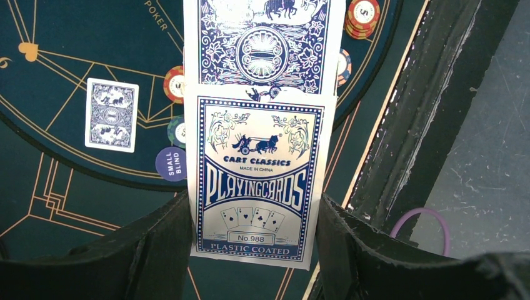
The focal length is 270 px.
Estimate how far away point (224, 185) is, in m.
0.12
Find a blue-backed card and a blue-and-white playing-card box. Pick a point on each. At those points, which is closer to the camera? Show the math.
Blue-backed card: at (111, 95), depth ≈ 34.0 cm
Blue-and-white playing-card box: at (256, 151), depth ≈ 12.0 cm
Comparison: 12.0 < 34.0
Closer to the camera: blue-and-white playing-card box
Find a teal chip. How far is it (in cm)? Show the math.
Position in the image: (175, 126)
Edges: (176, 116), (176, 145)
Size in the image = 145 − 116 = 29 px
Physical size ≈ 3.8 cm
Distance = focal length × physical size / size in the image = 270 × 3.8 / 29 = 35.4 cm
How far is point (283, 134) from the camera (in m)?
0.12
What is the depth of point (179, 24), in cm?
33.2
